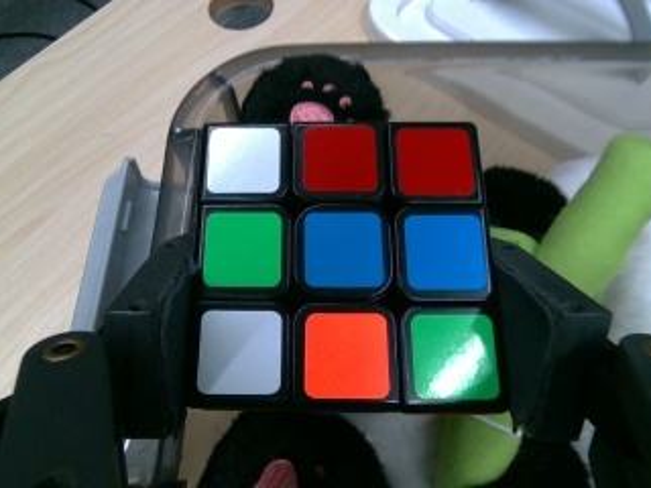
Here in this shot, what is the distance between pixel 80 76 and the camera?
0.304 m

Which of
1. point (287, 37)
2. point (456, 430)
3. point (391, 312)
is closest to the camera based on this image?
point (391, 312)

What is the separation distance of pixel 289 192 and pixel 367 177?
0.054 ft

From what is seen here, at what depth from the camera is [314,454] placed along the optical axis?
0.343ft

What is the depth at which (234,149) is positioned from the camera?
9.6 cm

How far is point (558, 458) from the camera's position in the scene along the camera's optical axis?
112mm

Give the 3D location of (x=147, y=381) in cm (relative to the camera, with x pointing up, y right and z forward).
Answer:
(-2.2, -2.9, 7.0)

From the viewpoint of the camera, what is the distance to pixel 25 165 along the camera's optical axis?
0.274 metres

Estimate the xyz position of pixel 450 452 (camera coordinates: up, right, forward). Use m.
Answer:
(-0.055, 0.033, 0.118)

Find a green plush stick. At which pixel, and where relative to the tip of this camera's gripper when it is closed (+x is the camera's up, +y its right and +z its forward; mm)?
(609, 204), offset (17, 67, -1)

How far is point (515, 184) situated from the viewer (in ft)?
0.465

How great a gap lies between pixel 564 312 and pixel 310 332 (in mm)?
42

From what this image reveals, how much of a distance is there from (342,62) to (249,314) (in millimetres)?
84

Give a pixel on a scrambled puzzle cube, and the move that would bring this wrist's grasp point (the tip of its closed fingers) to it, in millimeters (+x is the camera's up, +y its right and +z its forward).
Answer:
(342, 261), offset (4, 1, -26)

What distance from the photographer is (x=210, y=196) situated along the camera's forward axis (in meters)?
0.092

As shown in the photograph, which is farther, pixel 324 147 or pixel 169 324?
pixel 324 147

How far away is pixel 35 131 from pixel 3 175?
0.037 m

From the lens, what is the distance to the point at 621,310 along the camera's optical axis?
130mm

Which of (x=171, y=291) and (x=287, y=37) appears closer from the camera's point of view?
(x=171, y=291)
